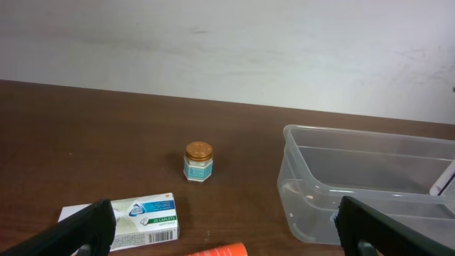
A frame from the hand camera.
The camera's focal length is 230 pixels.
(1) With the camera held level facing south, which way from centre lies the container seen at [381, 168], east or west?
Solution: west
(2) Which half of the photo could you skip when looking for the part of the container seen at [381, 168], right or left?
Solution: left
